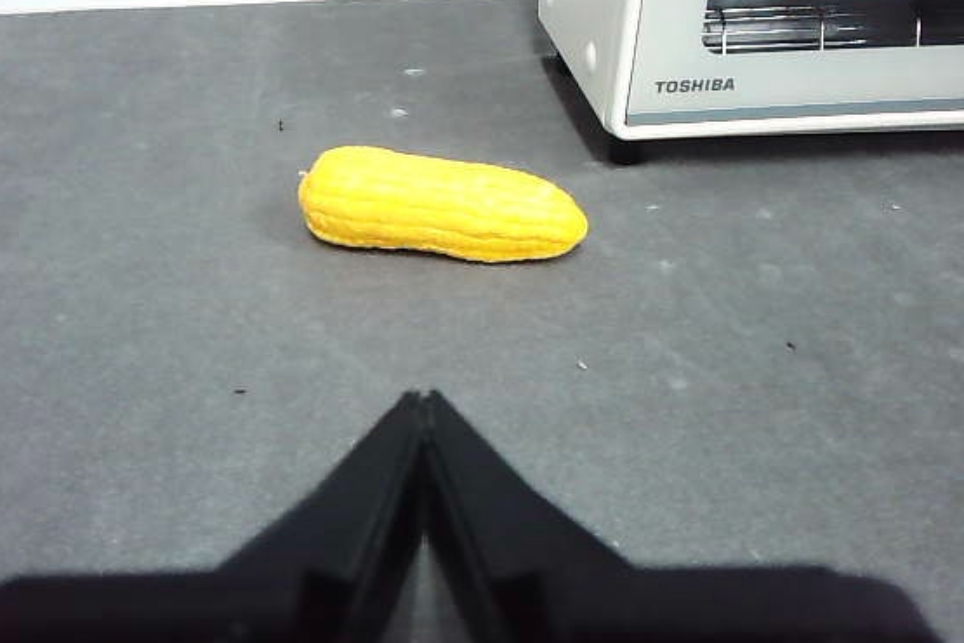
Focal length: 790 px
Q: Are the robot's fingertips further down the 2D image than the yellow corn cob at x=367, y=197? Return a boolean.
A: True.
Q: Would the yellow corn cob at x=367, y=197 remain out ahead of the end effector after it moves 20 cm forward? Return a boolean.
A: True
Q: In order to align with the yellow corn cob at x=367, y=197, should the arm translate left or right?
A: Left.
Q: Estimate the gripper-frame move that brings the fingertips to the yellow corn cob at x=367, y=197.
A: Left by 2.6 cm, then down by 2.8 cm, then forward by 24.0 cm.
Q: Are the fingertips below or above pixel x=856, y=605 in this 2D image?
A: Above.
